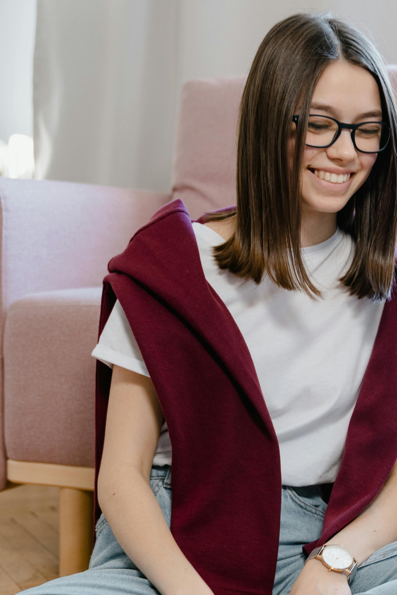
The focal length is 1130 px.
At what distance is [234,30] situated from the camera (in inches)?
105

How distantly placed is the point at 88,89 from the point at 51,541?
49.3 inches

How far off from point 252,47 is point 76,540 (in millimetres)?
1381

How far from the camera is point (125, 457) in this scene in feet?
4.00

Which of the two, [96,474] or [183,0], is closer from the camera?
[96,474]

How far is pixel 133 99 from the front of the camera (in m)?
2.80

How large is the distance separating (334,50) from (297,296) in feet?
0.91

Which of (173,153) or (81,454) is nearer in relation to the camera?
(81,454)

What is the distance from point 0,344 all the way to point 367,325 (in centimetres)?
61

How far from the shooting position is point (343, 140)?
121 centimetres

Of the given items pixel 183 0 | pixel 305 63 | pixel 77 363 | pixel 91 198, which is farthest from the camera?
pixel 183 0

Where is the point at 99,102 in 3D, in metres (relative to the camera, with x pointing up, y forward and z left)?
(0.47, 2.82, 0.24)

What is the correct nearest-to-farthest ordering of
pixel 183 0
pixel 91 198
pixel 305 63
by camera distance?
pixel 305 63 < pixel 91 198 < pixel 183 0

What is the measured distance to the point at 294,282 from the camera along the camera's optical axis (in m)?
1.27

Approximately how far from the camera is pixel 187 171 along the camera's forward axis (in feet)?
7.11

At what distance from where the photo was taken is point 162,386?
1.21 meters

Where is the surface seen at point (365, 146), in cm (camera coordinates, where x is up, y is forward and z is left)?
(16, 123, -18)

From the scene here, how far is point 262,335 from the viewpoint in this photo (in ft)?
4.24

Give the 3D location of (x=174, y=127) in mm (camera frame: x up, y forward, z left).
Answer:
(414, 2823, 58)

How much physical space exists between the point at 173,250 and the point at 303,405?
232 millimetres

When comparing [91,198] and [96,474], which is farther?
[91,198]

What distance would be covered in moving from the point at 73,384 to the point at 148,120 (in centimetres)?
129

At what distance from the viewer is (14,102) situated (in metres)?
3.01
